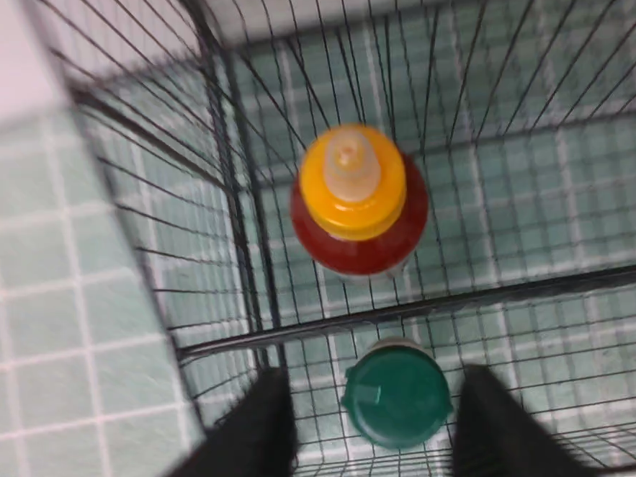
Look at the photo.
Give me the depth of the point at column 347, row 294. [m]
0.376
What distance separates the point at column 571, row 447 from the point at column 392, row 192 in m?
0.228
I want to know how far the point at column 571, row 447 is from the camera. [m]
0.353
Please compute the straight-line distance between the point at column 236, row 279 and the point at column 574, row 295. [m]
0.195
Depth comparison between the point at column 277, row 65 and the point at column 403, row 194: which is farther?
point at column 277, row 65
